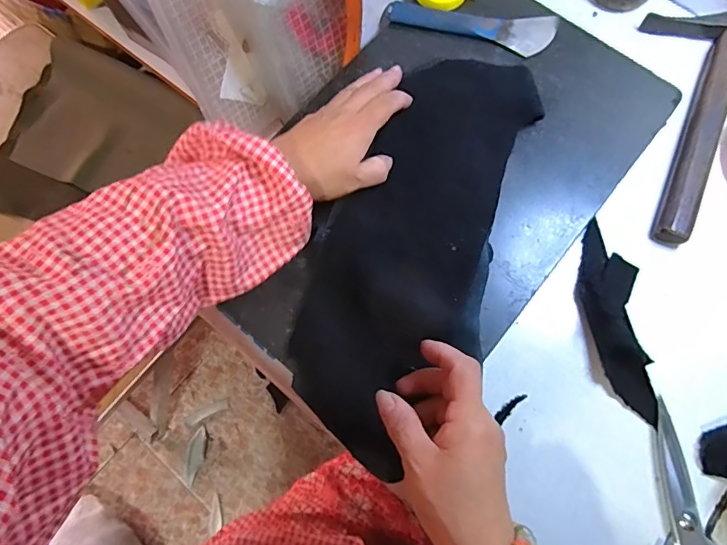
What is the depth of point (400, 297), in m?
0.366
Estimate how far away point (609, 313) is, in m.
0.366
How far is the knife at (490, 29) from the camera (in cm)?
43.4
